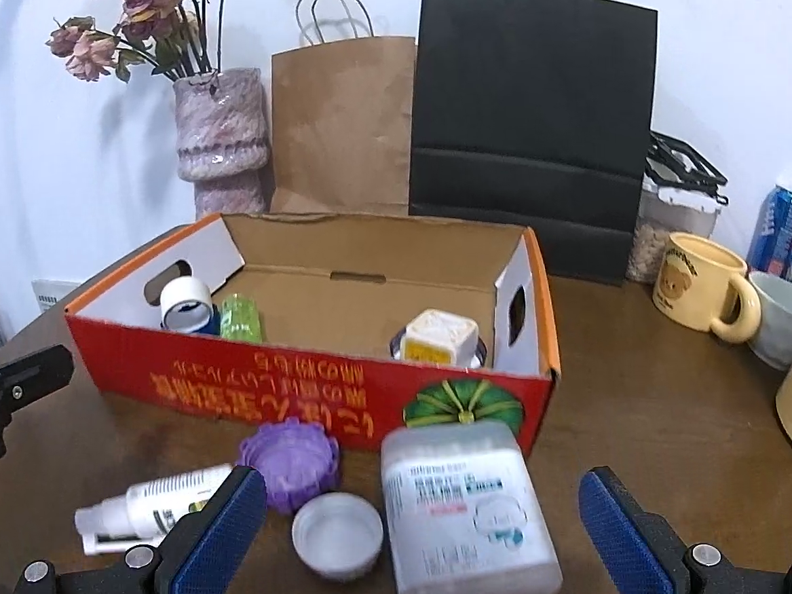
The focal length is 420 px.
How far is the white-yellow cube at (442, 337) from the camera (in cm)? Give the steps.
True span ≈ 4.7 cm
Endpoints: (405, 332), (477, 343)
Span in the image = √((477 - 405)² + (343 - 332)²) = 73 px
Depth = focal length × true span / span in the image = 420 × 4.7 / 73 = 27.0 cm
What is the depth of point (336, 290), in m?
0.393
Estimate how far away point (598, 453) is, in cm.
23.3
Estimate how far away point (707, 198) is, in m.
0.364
